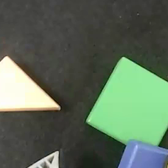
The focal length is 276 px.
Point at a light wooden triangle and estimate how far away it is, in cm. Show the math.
Location: (6, 90)
Edges: (5, 56), (6, 111)
Apparent size = √((6 − 5)² + (111 − 56)²) = 55 px
Real size ≈ 2.5 cm
Depth = focal length × real size / apparent size = 276 × 2.5 / 55 = 12.5 cm
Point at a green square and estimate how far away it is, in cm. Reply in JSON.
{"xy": [136, 101], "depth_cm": 12.5}
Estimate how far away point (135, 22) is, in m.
0.13
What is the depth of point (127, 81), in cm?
12.6
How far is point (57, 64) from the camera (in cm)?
13.4
